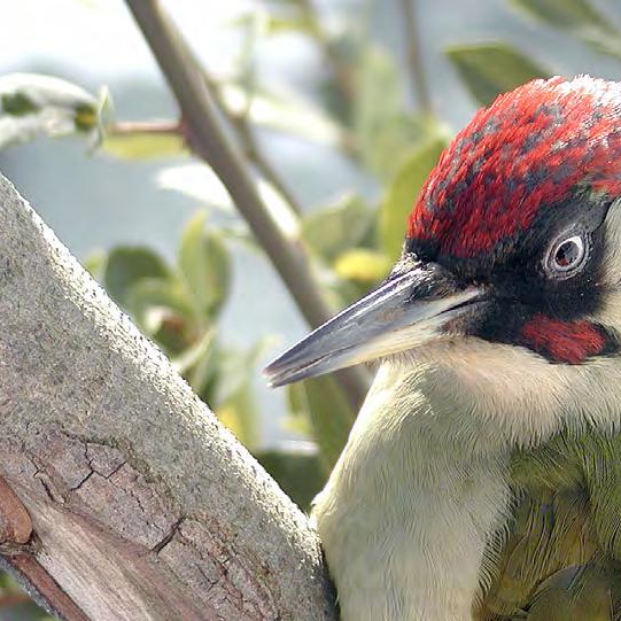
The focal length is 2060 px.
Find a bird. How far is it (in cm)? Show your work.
Position in the image: (572, 393)
Edge pixels: (503, 94), (618, 618)
Size in the image = √((618 - 503)² + (618 - 94)²) = 536 px
Physical size ≈ 8.9 cm
Distance from the camera = focal length · physical size / size in the image = 2060 · 8.9 / 536 = 34.2 cm
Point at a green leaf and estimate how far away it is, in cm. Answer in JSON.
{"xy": [23, 110], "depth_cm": 34.3}
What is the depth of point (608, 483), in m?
0.343
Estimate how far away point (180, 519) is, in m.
0.291
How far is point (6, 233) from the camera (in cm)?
27.2
